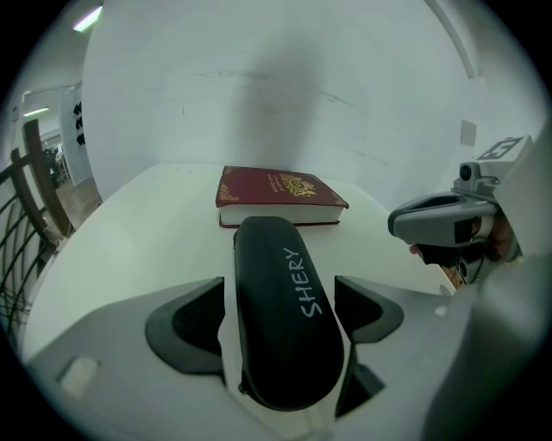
[request] What distance is there between the case at (280, 319) and point (357, 200)? [cm] Number only.
[reply] 41.3
[request] How far does the camera sit from point (318, 170)? [cm] Number only.
[reply] 45.6
[request] Need depth of the case at (280, 319) from the camera. [cm] Number only.
[reply] 7.8
[request] Note to self: check how much farther point (367, 177) is from the camera than point (191, 176). [cm] Number only.
[reply] 22.0
[request] Tell me: point (285, 322) or point (316, 112), which is nearer the camera?
[reply] point (285, 322)
[request] Do you think point (357, 200) or point (232, 127) is closer to the camera?
[reply] point (232, 127)
[request] distance point (191, 176) and point (285, 322)
[cm] Number only.
[reply] 35.9
